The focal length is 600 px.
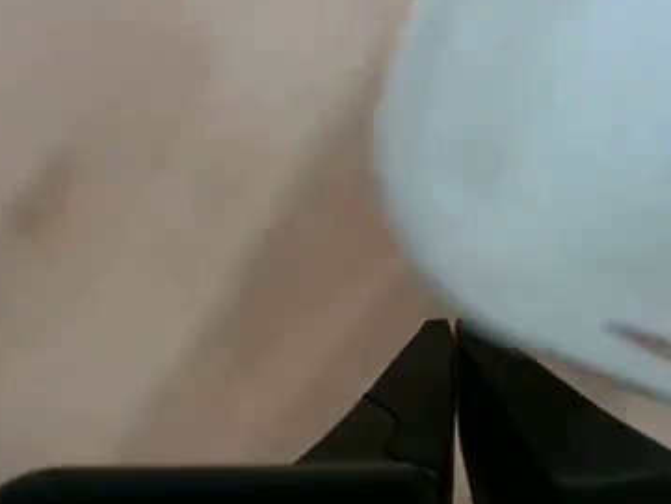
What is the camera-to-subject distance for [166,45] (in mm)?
151

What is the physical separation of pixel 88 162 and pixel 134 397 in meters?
0.062

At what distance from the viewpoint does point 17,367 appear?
0.167 metres

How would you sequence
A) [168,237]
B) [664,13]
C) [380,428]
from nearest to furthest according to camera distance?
[380,428] → [664,13] → [168,237]

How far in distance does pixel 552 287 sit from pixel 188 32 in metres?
0.110

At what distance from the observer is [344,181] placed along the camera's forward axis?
5.93 inches

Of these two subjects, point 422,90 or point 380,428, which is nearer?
point 380,428

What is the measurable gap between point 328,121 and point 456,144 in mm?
32

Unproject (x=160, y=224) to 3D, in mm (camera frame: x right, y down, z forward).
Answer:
(-44, -7, 158)

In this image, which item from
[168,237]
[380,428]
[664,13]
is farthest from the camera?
[168,237]

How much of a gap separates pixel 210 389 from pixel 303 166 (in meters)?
0.063

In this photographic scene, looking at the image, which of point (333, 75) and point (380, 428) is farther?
point (333, 75)

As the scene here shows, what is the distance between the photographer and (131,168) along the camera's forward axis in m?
0.156

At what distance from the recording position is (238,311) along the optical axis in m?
0.159

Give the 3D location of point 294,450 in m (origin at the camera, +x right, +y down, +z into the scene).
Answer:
(-0.010, 0.053, 0.162)

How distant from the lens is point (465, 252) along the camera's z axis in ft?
0.479

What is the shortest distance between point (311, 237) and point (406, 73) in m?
0.046

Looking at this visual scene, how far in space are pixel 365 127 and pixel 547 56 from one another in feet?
0.152

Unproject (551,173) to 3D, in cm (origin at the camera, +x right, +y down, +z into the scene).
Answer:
(5.2, -1.9, 14.1)

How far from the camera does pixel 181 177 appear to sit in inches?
6.12

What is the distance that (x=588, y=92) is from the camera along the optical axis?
0.136 metres

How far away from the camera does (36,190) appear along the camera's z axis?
0.160m
